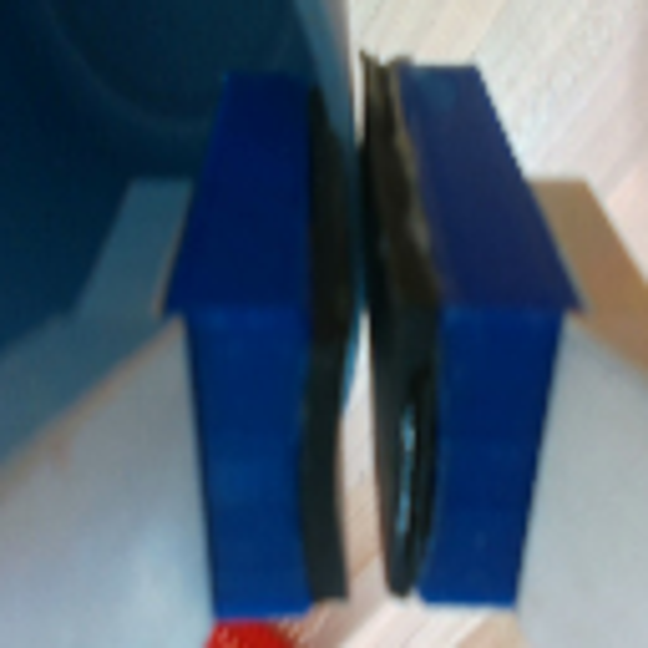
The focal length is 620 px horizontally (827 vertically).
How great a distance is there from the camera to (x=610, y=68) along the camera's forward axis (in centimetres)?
23.4

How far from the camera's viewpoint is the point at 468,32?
0.769 feet

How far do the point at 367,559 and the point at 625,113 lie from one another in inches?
8.60

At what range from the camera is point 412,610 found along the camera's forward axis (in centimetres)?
37.1

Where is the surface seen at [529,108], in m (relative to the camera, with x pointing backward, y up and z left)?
(-0.243, 0.062, -0.079)

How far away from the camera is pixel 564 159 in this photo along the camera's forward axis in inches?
9.84

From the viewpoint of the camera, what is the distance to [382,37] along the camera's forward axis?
0.238 m

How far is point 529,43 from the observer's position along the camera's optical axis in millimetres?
234

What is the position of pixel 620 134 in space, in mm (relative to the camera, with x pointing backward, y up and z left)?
(-244, 54, -114)

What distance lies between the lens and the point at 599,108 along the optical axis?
0.241 meters

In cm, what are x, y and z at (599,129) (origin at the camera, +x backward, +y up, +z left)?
(-24.4, 5.6, -10.6)

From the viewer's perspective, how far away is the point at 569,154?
0.249m

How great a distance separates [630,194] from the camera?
253 millimetres
